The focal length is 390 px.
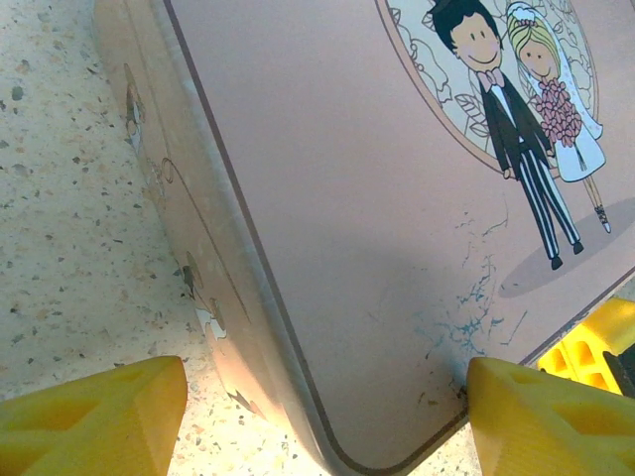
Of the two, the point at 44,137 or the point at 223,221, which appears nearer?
the point at 223,221

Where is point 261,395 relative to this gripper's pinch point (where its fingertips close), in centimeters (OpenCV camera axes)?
(-1.6, 0.8, 1.0)

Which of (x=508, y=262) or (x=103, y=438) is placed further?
(x=508, y=262)

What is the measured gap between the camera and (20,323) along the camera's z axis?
4.87 inches

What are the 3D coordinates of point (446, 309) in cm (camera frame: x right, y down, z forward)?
(3.3, 1.8, 9.7)

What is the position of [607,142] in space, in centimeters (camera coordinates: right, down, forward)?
(11.8, -3.9, 15.5)

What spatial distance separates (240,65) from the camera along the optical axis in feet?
0.282

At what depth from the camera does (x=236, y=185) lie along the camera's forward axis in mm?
80

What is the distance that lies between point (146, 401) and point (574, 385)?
8.3 cm

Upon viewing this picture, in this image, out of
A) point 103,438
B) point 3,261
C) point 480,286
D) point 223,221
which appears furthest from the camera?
point 3,261

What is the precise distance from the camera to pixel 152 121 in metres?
0.111

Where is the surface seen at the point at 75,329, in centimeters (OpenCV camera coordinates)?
(-8.2, 3.1, 13.0)

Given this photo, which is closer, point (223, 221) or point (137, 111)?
point (223, 221)

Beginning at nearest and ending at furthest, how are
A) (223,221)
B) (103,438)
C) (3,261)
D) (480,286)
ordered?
1. (103,438)
2. (223,221)
3. (480,286)
4. (3,261)

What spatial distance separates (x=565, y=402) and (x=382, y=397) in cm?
3.5

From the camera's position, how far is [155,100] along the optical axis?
10.1 centimetres

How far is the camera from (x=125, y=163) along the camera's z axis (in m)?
0.149

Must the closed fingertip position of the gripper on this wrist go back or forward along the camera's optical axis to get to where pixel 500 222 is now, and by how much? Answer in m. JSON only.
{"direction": "forward", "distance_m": 0.020}

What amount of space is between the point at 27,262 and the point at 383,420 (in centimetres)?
12.4

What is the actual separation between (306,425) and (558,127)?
134 millimetres

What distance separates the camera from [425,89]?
0.362ft

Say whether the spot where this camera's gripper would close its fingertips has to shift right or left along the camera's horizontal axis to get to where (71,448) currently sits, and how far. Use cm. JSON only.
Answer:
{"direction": "left", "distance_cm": 3.7}

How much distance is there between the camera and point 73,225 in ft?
0.447

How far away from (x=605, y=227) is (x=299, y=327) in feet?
0.416

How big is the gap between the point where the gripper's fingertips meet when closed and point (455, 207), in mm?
58

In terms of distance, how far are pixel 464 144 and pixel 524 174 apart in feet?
0.087

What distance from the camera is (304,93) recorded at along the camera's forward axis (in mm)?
92
